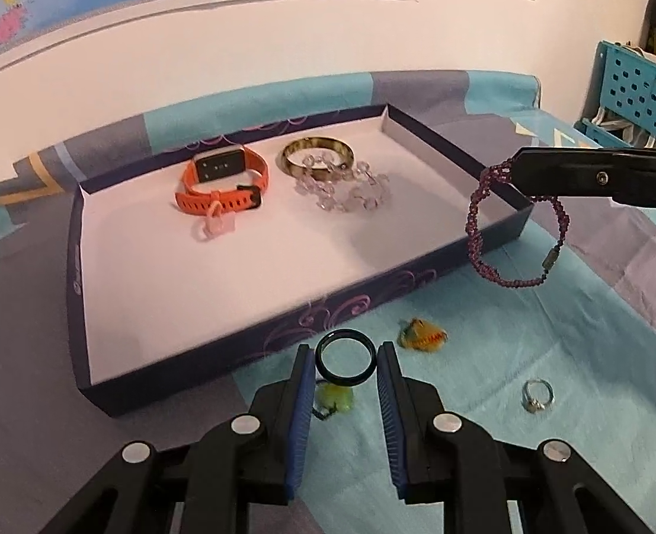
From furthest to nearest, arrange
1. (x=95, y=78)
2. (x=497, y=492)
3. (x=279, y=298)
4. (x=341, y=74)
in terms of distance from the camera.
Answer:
(x=341, y=74)
(x=95, y=78)
(x=279, y=298)
(x=497, y=492)

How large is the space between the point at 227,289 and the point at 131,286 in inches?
2.47

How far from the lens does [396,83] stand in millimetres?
396

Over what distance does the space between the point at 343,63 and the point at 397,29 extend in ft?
0.281

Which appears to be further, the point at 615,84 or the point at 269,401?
the point at 615,84

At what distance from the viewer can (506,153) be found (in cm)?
34.3

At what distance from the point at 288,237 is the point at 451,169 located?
15.5 cm

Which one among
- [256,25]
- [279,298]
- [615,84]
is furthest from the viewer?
[615,84]

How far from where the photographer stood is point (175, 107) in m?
0.303

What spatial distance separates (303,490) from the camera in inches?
5.25

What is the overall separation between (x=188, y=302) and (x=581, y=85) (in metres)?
0.902

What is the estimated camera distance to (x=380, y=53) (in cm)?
37.9

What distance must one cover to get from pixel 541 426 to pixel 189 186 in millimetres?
282

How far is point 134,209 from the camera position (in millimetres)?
252

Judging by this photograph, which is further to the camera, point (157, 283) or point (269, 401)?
point (157, 283)

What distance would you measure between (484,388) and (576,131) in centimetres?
46.9

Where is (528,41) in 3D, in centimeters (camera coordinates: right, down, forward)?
(33.8, -38.6, 46.4)

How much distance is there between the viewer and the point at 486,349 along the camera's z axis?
0.601 feet

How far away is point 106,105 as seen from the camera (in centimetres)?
27.2

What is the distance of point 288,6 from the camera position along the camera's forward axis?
29.7 cm

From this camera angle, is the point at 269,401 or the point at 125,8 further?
the point at 125,8

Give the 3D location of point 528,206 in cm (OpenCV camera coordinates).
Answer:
(14.2, -4.2, 22.7)

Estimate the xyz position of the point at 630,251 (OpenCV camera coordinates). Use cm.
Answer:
(26.7, -1.3, 24.0)
